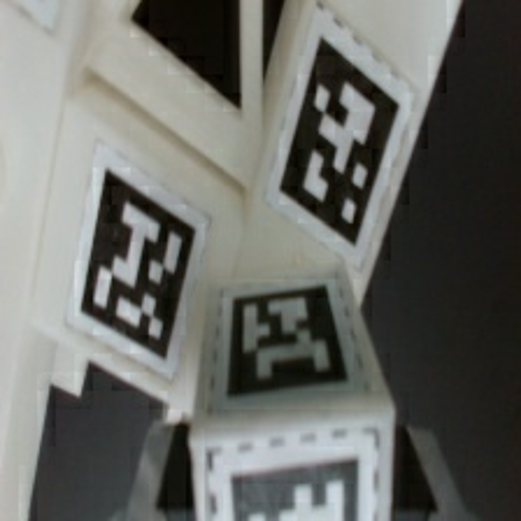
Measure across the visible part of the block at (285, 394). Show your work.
Real span ≈ 3.1 cm
Edge pixels: (201, 394), (387, 394)
Span in pixels = 387 − 201 = 186 px
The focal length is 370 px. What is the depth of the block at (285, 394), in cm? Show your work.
Distance from the camera = focal length × real span / span in pixels = 370 × 3.1 / 186 = 6.2 cm
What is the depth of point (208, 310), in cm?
7.6
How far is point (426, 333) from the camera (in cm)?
16.5
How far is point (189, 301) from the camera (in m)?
0.089
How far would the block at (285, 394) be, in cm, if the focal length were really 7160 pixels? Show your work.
Distance from the camera = focal length × real span / span in pixels = 7160 × 3.1 / 186 = 119.3 cm
